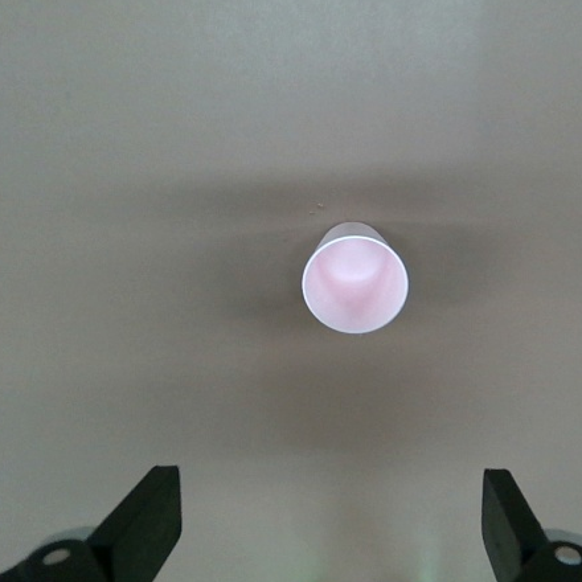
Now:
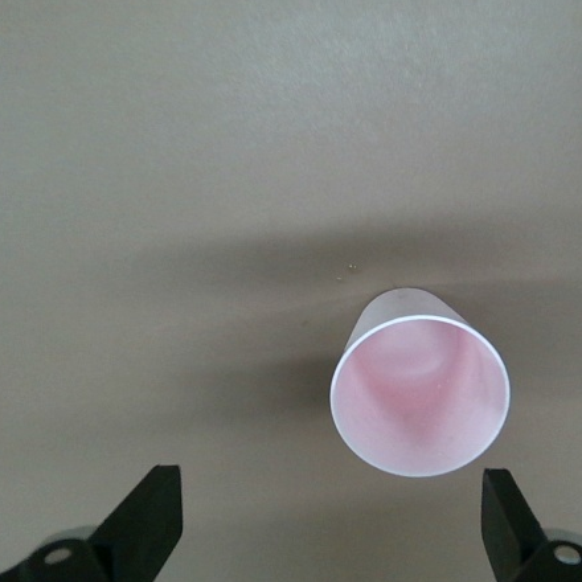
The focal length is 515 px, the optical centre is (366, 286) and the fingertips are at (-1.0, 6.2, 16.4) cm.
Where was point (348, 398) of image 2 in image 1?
[313, 285]
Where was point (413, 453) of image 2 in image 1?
[352, 321]
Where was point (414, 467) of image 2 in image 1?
[353, 328]
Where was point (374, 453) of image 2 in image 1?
[328, 318]
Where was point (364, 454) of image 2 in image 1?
[322, 317]
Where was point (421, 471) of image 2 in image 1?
[356, 330]
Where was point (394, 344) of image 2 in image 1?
[343, 257]
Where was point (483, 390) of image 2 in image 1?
[396, 286]
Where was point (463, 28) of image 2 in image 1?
[397, 20]
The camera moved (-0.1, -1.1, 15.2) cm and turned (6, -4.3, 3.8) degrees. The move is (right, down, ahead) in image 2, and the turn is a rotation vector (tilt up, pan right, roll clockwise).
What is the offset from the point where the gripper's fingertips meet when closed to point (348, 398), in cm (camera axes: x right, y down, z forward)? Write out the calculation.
Match in image 1: (313, 285)
Lens distortion: small
Without the rotation = (313, 285) rotated by (-6, 4.3, -3.8) degrees = (353, 341)
Disparity in y = 341 - 398 = -57 px
Pixels from centre = 341 - 286 = 55 px
Depth = (focal length * move down - pixels from centre * move ahead) / disparity = (515 * (-1.1) - 55 * 15.2) / (-57) = (-566.5 - 836) / (-57) = -1402.5 / (-57) = 24.6 cm
Right of the camera = (x - centre x) * depth / focal length = (348 - 366) * 24.6 / 515 = -0.9 cm
Down from the camera = (y - centre y) * depth / focal length = (398 - 286) * 24.6 / 515 = 5.3 cm
Offset = (right, down, depth) - fingertips = (-0.9, 5.3, 24.6) - (-1.0, 6.2, 16.4) = (0.1, -0.9, 8.2) cm
Between the fingers? no
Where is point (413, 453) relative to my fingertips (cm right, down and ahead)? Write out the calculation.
Match in image 1: (352, 321)
Lens distortion: small
Without the rotation = (352, 321) rotated by (-6, 4.3, -3.8) degrees = (395, 375)
Disparity in y = 375 - 453 = -78 px
Pixels from centre = 375 - 286 = 89 px
Depth = (focal length * move down - pixels from centre * move ahead) / disparity = (515 * (-1.1) - 89 * 15.2) / (-78) = (-566.5 - 1352.8) / (-78) = -1919.3 / (-78) = 24.6 cm
Right of the camera = (x - centre x) * depth / focal length = (413 - 366) * 24.6 / 515 = 2.2 cm
Down from the camera = (y - centre y) * depth / focal length = (453 - 286) * 24.6 / 515 = 8.0 cm
Offset = (right, down, depth) - fingertips = (2.2, 8.0, 24.6) - (-1.0, 6.2, 16.4) = (3.2, 1.8, 8.2) cm
Between the fingers? no
